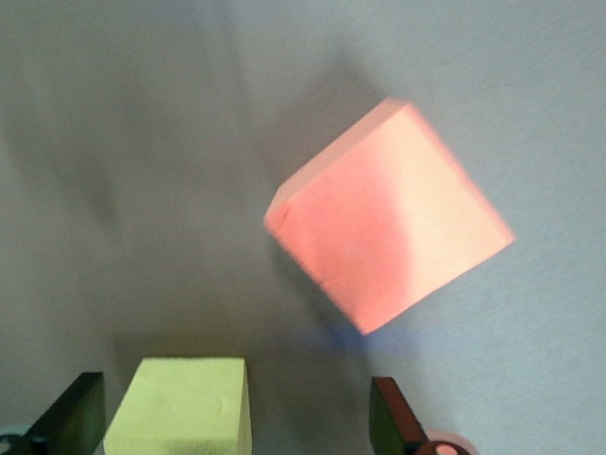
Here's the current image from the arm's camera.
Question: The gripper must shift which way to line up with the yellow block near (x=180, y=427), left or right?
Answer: left

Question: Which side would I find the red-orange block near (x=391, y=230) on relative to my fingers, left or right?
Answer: right

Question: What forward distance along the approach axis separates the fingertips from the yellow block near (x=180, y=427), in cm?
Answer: 2.2

